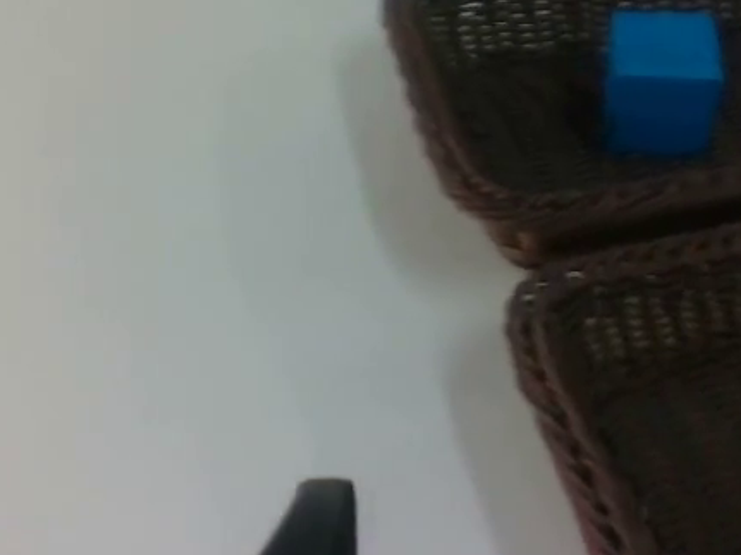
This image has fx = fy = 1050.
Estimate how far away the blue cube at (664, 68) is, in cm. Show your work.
True size ≈ 7.0 cm
Edge pixels: (664, 12), (664, 155)
Apparent size = 155 − 12 = 143 px
Distance = focal length × true size / apparent size = 1050 × 7.0 / 143 = 51.4 cm
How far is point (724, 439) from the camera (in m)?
0.438
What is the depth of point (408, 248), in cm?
51.9
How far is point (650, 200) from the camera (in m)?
0.446
